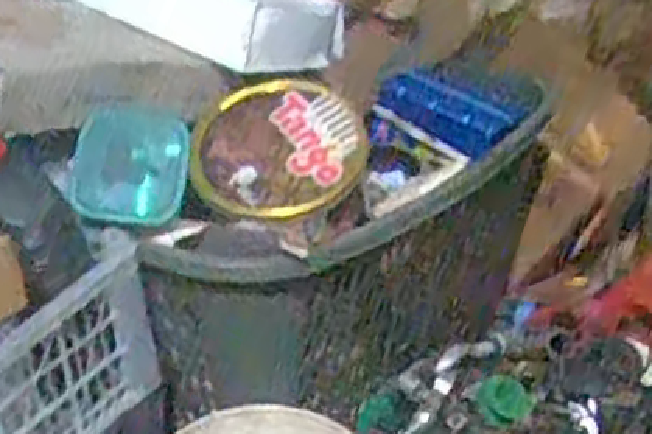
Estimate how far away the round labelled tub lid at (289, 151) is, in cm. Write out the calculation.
Edges: (190, 149), (369, 149)
Physical size ≈ 15.2 cm
Apparent size = 369 - 190 = 179 px
Focal length ≈ 1060 px
Depth = focal length * physical size / apparent size = 1060 * 15.2 / 179 = 90.0 cm
